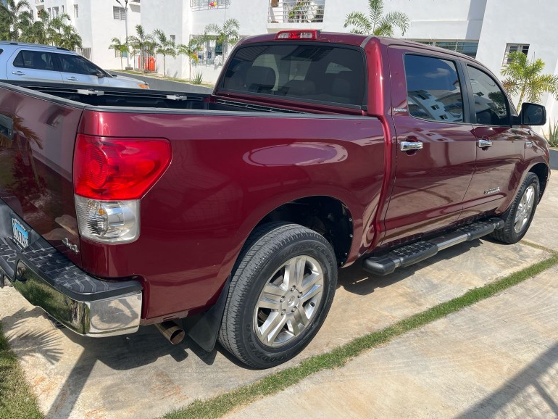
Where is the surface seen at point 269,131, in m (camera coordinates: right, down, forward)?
(-0.05, -0.40, 2.44)

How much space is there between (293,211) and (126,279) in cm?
136

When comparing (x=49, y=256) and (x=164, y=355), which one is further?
(x=164, y=355)

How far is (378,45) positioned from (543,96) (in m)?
13.4

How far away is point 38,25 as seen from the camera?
1520 inches

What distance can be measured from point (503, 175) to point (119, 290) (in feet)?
12.7

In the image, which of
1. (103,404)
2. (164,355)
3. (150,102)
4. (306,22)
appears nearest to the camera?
(103,404)

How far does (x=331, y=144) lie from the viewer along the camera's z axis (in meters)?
2.78

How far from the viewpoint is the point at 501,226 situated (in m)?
5.05

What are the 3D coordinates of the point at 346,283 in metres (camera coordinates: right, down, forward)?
(0.58, 0.65, 4.19)

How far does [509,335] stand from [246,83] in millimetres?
2885

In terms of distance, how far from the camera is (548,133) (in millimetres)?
14439

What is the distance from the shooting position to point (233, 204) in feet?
7.59

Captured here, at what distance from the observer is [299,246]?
272 cm

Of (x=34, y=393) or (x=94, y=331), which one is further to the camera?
(x=34, y=393)

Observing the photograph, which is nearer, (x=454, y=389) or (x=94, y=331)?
(x=94, y=331)

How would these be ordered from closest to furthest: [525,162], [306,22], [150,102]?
[150,102], [525,162], [306,22]

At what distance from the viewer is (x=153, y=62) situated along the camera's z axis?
36084 millimetres

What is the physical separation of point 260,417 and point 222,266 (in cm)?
84

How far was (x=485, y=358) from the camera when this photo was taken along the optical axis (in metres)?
3.27

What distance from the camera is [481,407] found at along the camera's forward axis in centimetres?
278

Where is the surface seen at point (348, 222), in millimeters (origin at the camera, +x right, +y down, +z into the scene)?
(457, 88, 3140)

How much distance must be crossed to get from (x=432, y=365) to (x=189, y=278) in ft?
5.88
